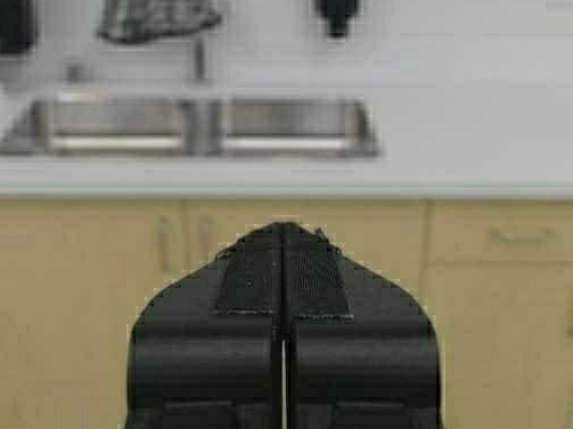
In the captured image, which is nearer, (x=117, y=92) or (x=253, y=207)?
(x=253, y=207)

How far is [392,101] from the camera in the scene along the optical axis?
1593mm

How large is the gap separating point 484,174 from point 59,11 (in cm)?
98.3

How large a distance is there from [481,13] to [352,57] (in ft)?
0.968

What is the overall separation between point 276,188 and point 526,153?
0.461m

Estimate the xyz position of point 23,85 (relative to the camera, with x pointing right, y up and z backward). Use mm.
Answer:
(-572, 280, -1650)

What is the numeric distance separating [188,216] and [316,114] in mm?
468

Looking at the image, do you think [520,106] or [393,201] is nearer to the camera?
[393,201]

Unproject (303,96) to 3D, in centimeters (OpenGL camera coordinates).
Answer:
(3.7, 25.5, -162.6)

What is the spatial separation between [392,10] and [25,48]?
2.551ft

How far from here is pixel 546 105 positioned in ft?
5.195

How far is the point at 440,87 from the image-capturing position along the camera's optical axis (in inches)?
66.37

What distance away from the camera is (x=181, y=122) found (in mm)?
1643

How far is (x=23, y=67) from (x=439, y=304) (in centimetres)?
103.9

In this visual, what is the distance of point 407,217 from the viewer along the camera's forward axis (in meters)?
1.286

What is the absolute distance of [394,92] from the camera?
1650 millimetres

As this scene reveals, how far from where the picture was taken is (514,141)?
1392 mm

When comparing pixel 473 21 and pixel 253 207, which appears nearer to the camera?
pixel 253 207

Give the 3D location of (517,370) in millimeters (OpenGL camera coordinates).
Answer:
(440, -298, -1434)

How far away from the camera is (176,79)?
5.576 feet

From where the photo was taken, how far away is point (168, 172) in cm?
125.9
